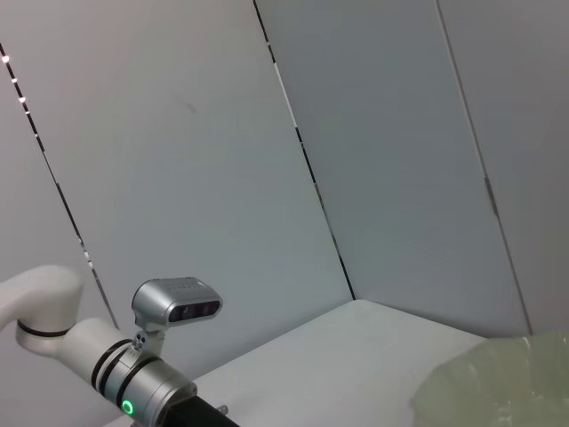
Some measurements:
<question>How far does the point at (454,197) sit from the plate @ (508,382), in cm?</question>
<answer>22.4 centimetres</answer>
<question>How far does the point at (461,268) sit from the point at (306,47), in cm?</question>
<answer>39.8 centimetres</answer>
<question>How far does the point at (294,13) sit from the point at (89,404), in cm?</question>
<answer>66.8 centimetres</answer>
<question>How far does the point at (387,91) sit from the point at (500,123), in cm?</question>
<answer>17.8 centimetres</answer>
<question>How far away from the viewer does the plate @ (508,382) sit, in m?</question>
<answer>0.544 metres</answer>
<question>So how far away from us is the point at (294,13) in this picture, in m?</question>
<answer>0.814 metres</answer>
